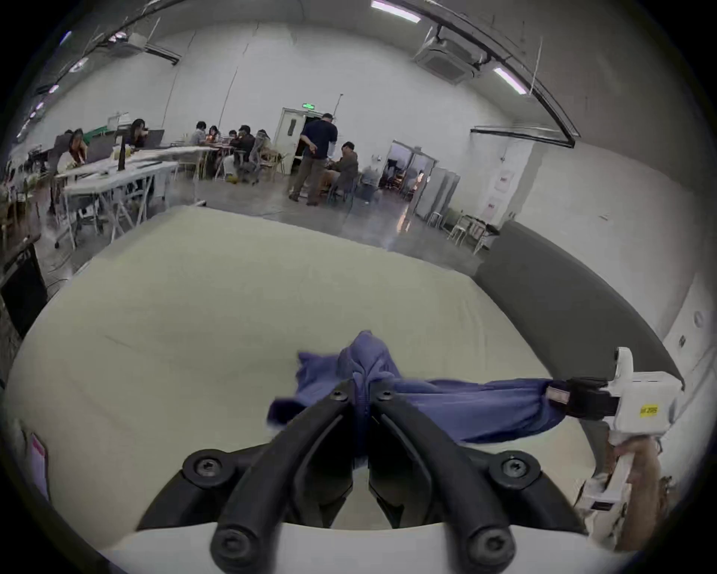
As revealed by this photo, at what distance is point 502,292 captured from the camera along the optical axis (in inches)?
43.67

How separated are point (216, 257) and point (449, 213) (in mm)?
7136

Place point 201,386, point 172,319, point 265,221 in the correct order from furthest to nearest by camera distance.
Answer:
point 265,221 → point 172,319 → point 201,386

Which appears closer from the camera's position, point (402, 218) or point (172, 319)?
point (172, 319)

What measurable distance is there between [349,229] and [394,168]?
497.4cm

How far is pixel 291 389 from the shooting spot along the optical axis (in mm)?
379

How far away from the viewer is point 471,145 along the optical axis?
5752 mm

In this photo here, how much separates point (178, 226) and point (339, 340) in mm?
877

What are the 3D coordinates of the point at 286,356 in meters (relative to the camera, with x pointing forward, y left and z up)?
(0.439, 0.161, -0.153)

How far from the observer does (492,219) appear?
6459mm

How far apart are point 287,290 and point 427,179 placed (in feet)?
23.815

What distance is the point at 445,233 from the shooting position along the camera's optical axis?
19.677 feet

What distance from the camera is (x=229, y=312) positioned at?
1.567 feet

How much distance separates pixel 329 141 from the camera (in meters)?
2.859

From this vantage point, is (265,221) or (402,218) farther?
(402,218)

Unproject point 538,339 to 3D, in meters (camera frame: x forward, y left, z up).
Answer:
(0.806, -0.906, -0.259)

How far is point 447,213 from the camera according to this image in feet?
20.775

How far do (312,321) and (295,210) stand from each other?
2.961 metres

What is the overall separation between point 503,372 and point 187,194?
404.9cm

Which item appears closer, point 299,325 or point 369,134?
point 299,325

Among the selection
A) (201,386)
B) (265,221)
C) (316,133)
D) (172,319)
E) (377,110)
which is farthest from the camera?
(377,110)

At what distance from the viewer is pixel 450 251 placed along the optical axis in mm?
4366

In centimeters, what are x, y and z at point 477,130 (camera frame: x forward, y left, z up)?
(507.3, -395.4, 524.4)
